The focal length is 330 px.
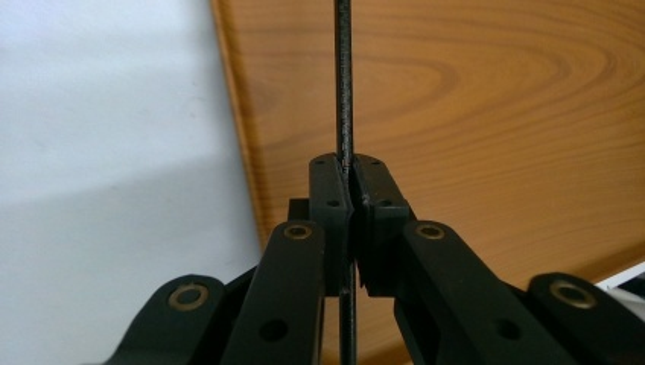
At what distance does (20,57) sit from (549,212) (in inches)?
9.81

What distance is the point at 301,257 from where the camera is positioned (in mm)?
65

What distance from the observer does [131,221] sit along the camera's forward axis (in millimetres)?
117

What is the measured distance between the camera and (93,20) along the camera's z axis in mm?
119

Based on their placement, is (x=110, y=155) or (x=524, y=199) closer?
(x=110, y=155)

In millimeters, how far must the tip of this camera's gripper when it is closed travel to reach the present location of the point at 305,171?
33

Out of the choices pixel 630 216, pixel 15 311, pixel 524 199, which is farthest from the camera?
pixel 630 216

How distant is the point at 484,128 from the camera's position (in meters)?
0.175

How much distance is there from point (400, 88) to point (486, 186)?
0.068 metres

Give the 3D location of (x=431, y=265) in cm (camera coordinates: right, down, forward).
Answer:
(2.1, 1.6, 6.3)

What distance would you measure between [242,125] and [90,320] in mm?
84

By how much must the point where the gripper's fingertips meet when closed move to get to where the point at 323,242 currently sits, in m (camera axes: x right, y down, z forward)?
(-0.010, 0.010, -0.044)

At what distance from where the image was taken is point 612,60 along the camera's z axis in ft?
0.723

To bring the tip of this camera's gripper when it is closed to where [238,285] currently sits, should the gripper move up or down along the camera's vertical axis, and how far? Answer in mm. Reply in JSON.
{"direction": "down", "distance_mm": 19}

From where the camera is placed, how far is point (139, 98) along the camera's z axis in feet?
0.402

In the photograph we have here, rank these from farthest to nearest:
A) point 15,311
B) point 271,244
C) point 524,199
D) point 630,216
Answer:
1. point 630,216
2. point 524,199
3. point 15,311
4. point 271,244

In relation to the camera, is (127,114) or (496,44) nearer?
(127,114)

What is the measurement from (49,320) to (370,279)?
0.104 m

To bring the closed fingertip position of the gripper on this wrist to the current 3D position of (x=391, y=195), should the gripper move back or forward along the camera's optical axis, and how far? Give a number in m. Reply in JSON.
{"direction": "back", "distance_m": 0.030}

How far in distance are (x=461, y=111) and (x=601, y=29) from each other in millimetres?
141

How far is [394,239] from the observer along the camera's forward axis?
0.255 feet

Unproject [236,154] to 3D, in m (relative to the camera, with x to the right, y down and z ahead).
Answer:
(-0.035, -0.012, 0.136)

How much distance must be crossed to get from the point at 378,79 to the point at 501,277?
0.394ft

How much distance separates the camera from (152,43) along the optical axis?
126 millimetres

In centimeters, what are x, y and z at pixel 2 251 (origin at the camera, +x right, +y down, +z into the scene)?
(-10.1, 2.2, 10.3)

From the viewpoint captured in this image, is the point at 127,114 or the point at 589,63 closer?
the point at 127,114

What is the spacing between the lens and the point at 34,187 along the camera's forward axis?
10.8 cm
